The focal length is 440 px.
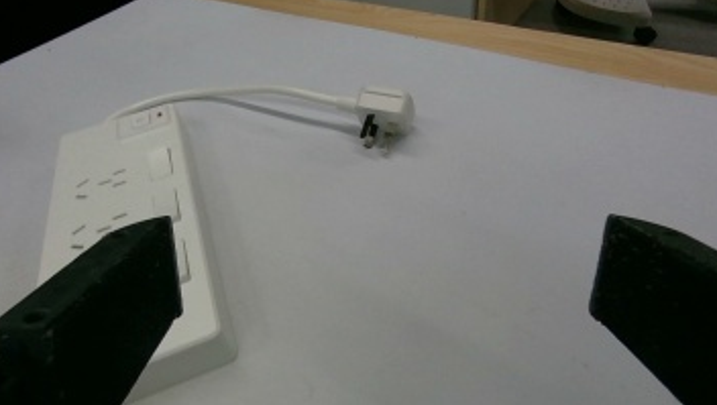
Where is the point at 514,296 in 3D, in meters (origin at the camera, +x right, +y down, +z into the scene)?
(0.074, 0.045, 0.214)

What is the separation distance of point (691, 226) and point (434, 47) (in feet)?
0.809

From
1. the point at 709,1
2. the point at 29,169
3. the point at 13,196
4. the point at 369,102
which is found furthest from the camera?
the point at 709,1

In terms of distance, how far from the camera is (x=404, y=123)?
11.49 inches

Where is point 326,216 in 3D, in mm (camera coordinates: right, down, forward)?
(-19, 8, 263)

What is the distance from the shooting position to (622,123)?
0.297 metres

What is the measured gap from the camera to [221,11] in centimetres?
52.0

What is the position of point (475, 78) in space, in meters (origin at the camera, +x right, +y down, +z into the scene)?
(0.093, -0.099, 0.355)

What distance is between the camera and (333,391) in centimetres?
19.0

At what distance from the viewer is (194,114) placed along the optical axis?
36.1 centimetres

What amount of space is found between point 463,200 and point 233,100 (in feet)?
0.709

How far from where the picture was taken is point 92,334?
0.211ft

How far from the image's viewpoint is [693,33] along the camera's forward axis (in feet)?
5.012

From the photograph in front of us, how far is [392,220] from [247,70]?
0.234 meters

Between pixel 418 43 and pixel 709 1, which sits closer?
pixel 418 43

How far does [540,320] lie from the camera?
204mm

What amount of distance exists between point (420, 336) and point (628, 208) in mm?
139

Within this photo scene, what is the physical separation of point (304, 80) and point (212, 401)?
0.270m

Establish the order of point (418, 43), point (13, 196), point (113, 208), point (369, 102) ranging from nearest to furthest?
point (113, 208) < point (369, 102) < point (13, 196) < point (418, 43)

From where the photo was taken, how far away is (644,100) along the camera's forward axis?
313 mm

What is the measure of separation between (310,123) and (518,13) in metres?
1.649

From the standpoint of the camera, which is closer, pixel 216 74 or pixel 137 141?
pixel 137 141

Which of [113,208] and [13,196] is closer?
[113,208]
